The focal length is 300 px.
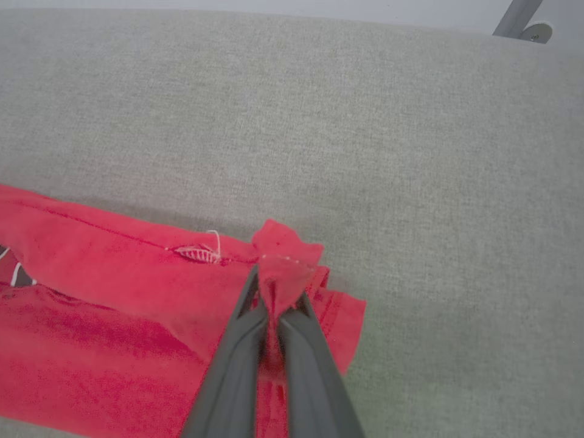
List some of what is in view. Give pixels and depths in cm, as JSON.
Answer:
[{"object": "metal leg", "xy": [516, 19], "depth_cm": 42.2}]

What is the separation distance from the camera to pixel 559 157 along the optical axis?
0.770 ft

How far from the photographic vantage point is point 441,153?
0.23m

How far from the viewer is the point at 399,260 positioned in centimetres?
19.6

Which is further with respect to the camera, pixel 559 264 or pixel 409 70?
pixel 409 70

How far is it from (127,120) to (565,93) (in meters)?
0.37

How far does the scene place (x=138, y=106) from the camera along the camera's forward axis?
0.24 meters

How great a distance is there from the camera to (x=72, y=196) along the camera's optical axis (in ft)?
0.67

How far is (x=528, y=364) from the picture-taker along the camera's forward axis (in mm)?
178

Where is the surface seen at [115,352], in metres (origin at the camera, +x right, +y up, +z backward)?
(-0.103, -0.079, -0.166)

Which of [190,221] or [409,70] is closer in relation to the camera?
[190,221]

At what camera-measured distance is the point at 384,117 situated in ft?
0.79

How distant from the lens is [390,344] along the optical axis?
7.04 inches

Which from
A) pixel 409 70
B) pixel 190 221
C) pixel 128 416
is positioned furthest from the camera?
pixel 409 70

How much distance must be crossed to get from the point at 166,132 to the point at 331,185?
0.437 feet

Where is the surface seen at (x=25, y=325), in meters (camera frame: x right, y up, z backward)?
(-0.162, -0.066, -0.165)

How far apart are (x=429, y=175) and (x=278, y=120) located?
118 mm

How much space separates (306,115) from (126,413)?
231 mm
